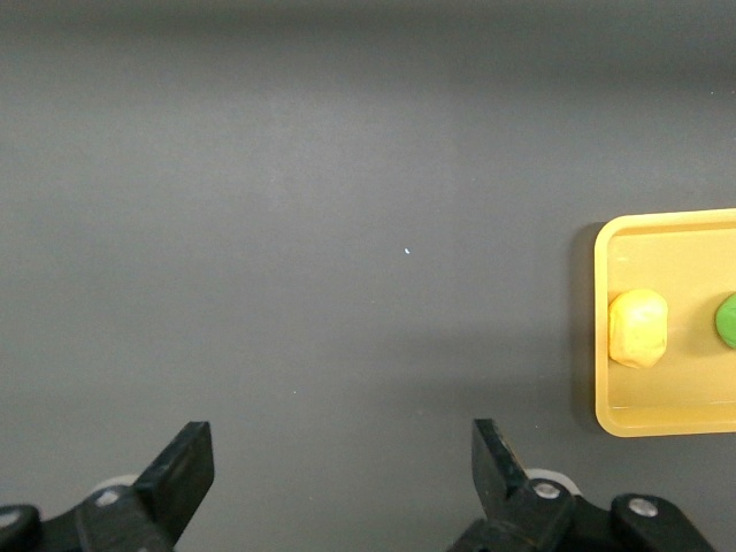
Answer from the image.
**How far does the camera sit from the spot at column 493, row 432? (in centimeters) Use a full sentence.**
The spot at column 493, row 432 lies at roughly 13.6 centimeters from the camera.

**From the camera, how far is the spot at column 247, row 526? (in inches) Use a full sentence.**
In camera coordinates, the spot at column 247, row 526 has a depth of 23.1 inches.

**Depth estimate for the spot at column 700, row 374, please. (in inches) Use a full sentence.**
The spot at column 700, row 374 is at a depth of 21.5 inches.

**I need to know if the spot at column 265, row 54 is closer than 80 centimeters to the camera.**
Yes

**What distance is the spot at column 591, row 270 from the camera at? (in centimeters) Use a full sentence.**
The z-distance from the camera to the spot at column 591, row 270 is 53.7 centimeters.

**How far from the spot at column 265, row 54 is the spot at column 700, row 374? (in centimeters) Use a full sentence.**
The Euclidean distance from the spot at column 700, row 374 to the spot at column 265, row 54 measures 65.5 centimeters.

